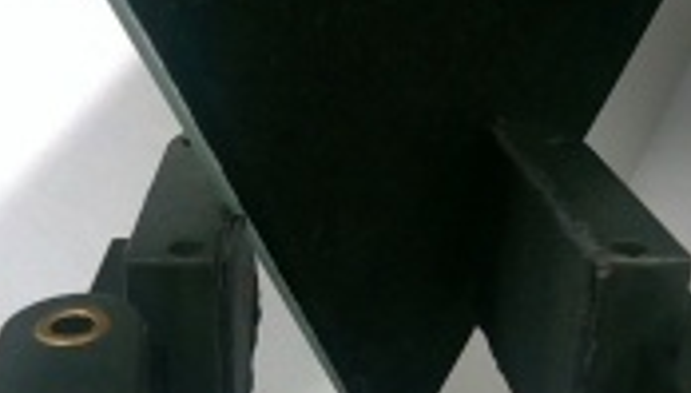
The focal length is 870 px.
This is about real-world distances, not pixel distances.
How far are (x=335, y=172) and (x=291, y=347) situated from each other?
58 mm

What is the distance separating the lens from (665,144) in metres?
0.166

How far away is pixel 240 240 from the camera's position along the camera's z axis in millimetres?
89

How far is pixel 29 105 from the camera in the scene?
0.187 metres

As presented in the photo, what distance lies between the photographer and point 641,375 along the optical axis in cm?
8.0

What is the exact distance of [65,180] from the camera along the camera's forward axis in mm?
173

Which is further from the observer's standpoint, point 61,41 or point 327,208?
point 61,41

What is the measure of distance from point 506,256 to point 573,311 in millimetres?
18

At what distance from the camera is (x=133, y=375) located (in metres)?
0.069

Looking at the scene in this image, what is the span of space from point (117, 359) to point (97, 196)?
10.5 cm

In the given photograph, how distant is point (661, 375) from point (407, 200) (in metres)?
0.034

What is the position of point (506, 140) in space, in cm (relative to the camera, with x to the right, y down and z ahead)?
(1.8, -0.6, 10.1)

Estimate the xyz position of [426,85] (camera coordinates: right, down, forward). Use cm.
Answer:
(0.9, -1.2, 9.8)

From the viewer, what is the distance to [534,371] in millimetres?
90

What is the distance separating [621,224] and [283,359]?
7.8 centimetres

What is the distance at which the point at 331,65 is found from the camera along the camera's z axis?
94 mm

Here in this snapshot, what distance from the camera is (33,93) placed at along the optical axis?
0.619ft

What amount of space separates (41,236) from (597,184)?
0.114m

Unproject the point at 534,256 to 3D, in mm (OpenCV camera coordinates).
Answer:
(20, 6, 90)

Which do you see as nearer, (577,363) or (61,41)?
(577,363)
